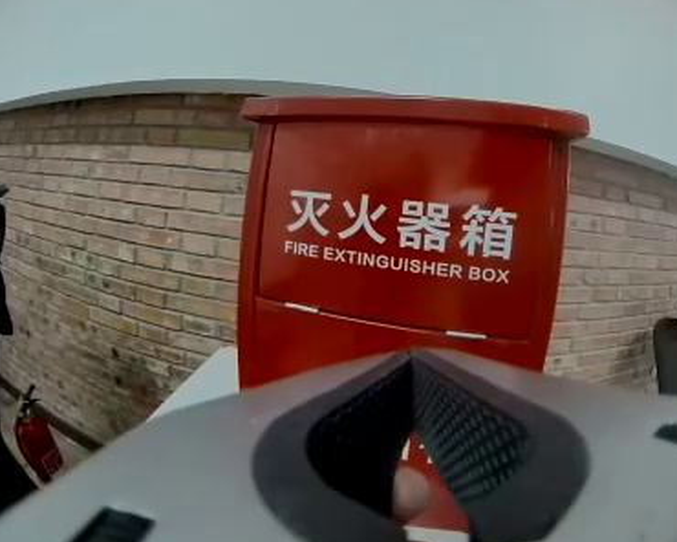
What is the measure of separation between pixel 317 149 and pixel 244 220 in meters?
0.12

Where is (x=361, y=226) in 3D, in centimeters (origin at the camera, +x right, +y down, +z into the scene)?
(2.1, -4.2, 25.8)

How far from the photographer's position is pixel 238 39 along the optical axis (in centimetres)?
50.2

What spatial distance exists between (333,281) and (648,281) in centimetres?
118.9

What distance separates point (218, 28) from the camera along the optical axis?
49.9 cm

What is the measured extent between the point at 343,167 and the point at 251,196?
112 mm

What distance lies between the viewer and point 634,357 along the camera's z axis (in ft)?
2.33

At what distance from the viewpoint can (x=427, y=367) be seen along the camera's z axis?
0.10 metres

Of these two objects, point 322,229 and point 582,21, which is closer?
point 322,229

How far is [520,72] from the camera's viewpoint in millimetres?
438

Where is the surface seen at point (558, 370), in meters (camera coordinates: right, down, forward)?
(0.707, 0.378, 0.740)

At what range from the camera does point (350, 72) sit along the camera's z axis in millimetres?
495

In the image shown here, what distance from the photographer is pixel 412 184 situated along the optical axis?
9.13 inches

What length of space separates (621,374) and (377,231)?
1241 mm

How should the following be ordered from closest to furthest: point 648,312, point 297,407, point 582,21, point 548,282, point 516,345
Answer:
point 297,407
point 548,282
point 516,345
point 582,21
point 648,312

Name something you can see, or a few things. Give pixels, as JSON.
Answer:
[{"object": "small extinguisher", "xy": [41, 436]}]

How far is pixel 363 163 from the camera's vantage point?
0.25 meters

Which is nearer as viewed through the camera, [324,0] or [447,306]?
[447,306]
